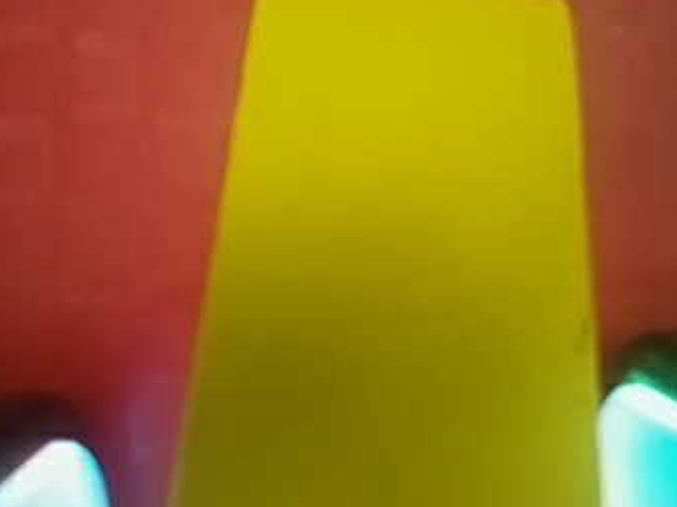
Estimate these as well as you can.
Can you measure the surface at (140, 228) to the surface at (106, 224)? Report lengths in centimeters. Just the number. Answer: 0.4
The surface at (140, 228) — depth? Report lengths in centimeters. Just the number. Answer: 7.8
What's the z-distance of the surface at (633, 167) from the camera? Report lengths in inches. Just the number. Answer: 3.0
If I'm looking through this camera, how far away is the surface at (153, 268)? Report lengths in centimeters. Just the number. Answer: 7.8
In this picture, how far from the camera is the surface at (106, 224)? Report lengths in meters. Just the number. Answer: 0.078
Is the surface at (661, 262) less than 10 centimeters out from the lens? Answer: Yes
